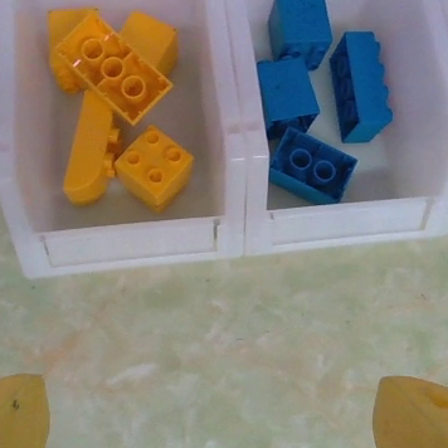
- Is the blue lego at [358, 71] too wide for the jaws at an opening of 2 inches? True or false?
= false
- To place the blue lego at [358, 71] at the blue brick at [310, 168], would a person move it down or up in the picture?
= down
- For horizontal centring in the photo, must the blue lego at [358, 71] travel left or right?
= left
